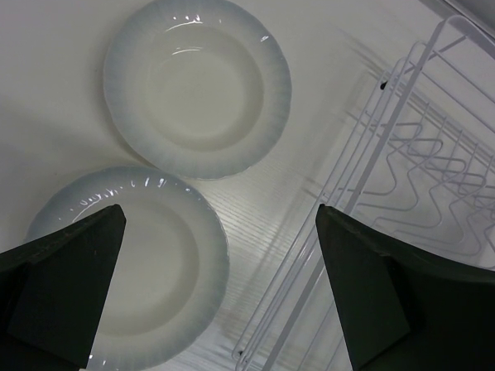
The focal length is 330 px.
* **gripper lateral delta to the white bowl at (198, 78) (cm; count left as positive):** 2.8
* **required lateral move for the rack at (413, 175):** right
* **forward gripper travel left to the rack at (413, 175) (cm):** 17.9
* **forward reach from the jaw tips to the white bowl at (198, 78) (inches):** 8.3
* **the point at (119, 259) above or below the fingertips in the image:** below
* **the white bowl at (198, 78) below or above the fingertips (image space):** above
